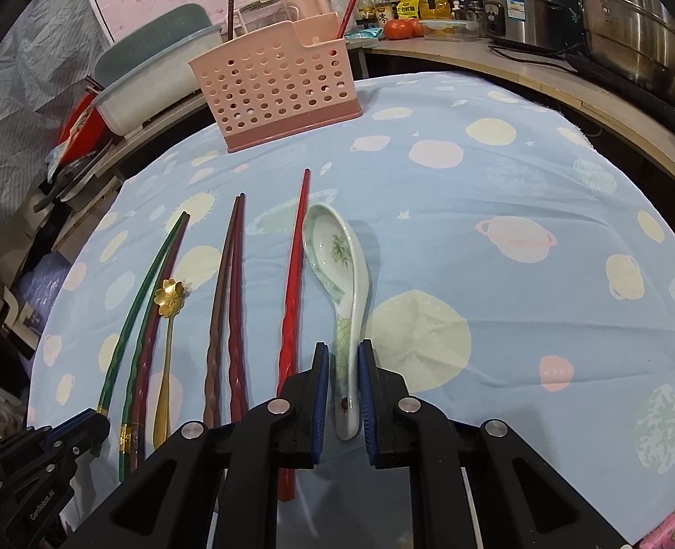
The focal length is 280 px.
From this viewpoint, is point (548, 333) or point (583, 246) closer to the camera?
point (548, 333)

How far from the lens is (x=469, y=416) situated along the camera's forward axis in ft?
0.311

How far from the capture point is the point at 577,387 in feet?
0.278

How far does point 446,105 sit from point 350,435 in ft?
1.160

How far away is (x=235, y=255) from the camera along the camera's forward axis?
188mm

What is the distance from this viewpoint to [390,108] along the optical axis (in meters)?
0.308

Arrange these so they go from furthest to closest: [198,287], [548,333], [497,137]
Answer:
[497,137], [198,287], [548,333]

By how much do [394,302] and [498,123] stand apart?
246 millimetres

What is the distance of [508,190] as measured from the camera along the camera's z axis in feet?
0.561

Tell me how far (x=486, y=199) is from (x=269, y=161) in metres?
0.217

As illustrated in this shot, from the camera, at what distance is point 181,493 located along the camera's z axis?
0.040 meters

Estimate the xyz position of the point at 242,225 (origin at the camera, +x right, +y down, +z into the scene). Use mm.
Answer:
(-76, -39, 214)

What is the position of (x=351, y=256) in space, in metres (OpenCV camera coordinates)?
(0.007, -0.010, 0.149)

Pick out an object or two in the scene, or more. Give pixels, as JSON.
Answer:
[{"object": "curved wooden counter", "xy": [548, 79]}]

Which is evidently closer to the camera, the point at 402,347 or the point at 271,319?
the point at 402,347

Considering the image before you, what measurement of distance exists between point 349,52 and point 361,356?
2.594ft

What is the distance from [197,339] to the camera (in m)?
0.154

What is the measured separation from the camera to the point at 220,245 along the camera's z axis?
0.206 metres
